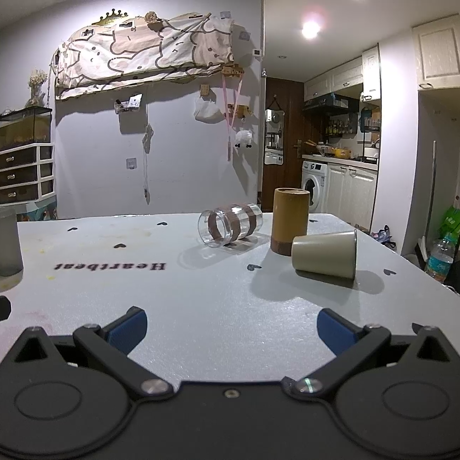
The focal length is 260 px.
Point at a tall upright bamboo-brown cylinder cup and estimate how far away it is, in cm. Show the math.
Location: (289, 220)
Edge pixels: (287, 256), (292, 188)
Apparent size = √((292 − 287)² + (256 − 188)²) = 68 px
True size ≈ 12.5 cm
Depth = focal length × true size / apparent size = 260 × 12.5 / 68 = 47.8 cm
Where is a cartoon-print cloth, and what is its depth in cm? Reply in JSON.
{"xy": [144, 53], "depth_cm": 98.6}
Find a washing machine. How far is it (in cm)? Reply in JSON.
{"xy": [314, 184], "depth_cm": 287.6}
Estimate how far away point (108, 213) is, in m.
1.28
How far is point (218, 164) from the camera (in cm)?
127.8
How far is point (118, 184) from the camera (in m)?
1.24
